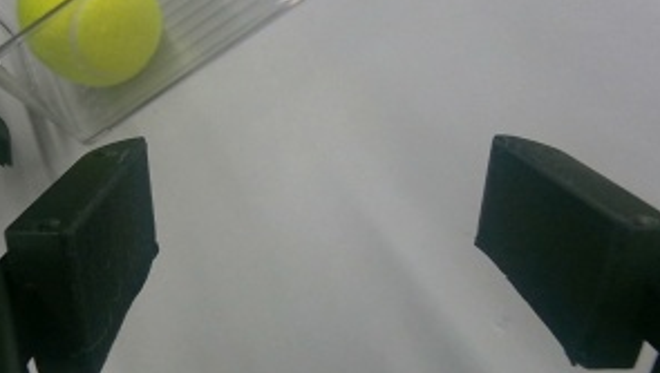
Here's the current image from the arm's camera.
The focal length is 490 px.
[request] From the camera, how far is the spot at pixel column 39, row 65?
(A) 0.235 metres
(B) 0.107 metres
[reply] A
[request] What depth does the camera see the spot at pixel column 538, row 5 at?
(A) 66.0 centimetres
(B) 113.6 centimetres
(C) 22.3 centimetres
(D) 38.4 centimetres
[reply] C
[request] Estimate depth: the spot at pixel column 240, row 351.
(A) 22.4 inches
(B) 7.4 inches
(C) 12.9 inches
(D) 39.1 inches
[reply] B
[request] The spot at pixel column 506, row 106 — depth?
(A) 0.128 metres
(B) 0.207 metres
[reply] B
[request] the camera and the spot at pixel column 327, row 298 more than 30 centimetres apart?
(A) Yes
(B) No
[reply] B
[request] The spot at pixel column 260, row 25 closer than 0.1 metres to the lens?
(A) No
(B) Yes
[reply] A
